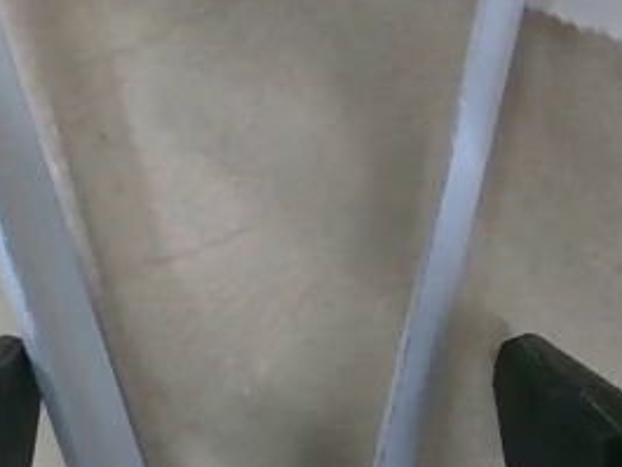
camera-nearest of point (43, 378) and point (10, 423): point (10, 423)
point (144, 221) range from camera: 157 mm
point (559, 109) distance from lens: 145 mm
depth of point (602, 109): 145 mm
point (29, 62) distance to camera: 155 mm
